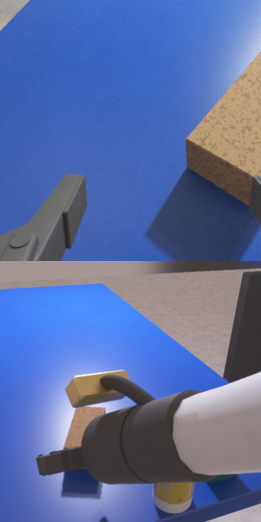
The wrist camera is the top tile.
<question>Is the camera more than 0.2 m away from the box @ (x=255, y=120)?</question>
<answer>no</answer>
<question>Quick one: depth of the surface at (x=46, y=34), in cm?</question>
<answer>30.6 cm</answer>
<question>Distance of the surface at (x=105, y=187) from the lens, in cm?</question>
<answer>17.2 cm</answer>
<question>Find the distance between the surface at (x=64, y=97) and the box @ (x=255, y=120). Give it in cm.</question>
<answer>16.5 cm</answer>
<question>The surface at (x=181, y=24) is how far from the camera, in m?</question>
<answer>0.263 m</answer>
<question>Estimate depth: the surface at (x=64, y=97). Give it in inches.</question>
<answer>9.2 in</answer>
